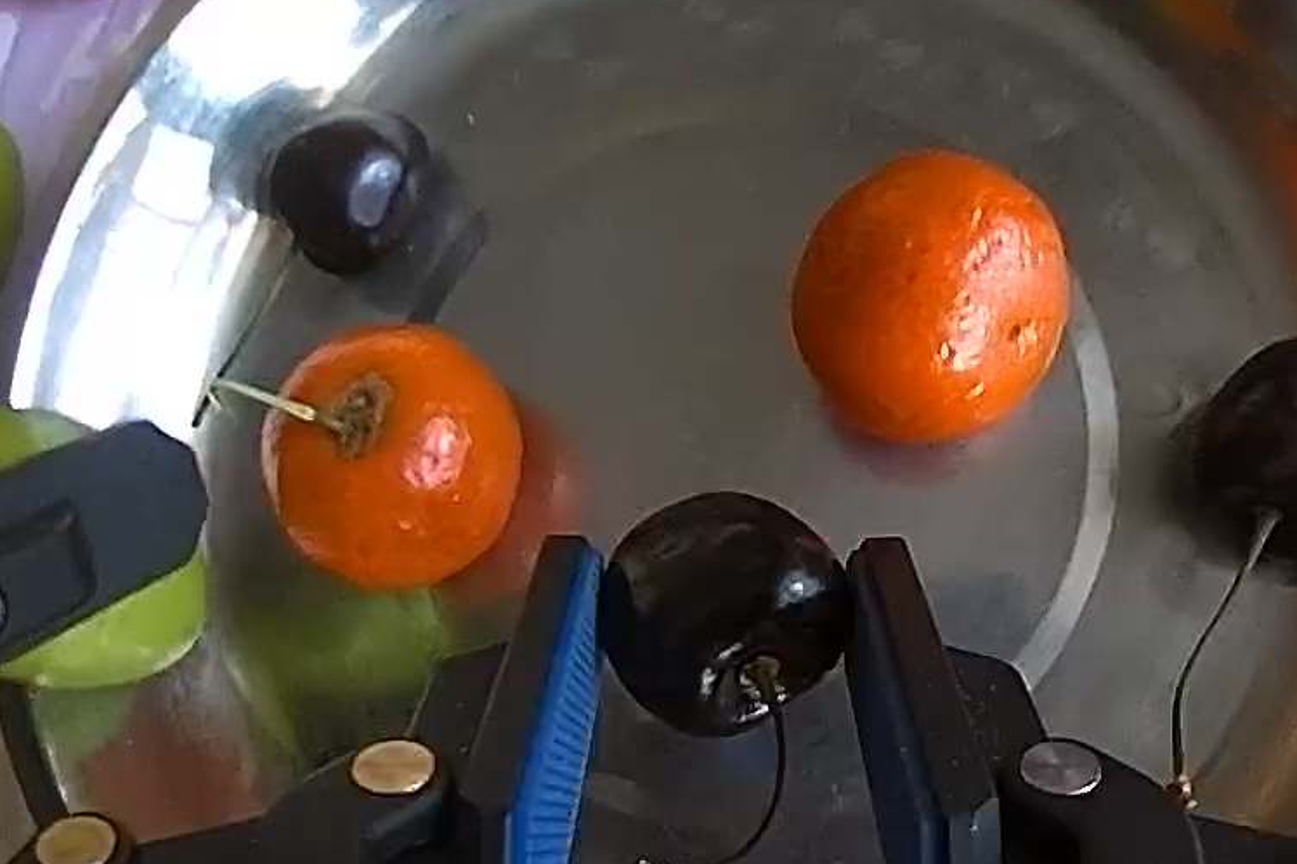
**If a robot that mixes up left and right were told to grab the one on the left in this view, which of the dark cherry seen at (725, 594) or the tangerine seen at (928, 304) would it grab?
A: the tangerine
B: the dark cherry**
A

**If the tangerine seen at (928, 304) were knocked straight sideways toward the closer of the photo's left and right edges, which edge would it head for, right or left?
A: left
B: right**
B

